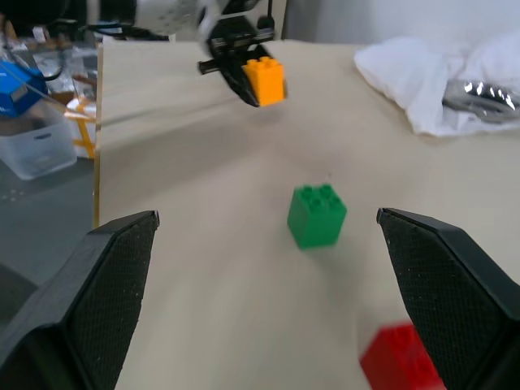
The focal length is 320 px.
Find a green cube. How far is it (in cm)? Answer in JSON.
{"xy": [318, 211], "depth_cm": 23.5}
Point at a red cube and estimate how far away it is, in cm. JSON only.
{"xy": [396, 361], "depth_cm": 15.6}
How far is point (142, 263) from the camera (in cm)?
8.9
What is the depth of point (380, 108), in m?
0.53
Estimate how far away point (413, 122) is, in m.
0.45
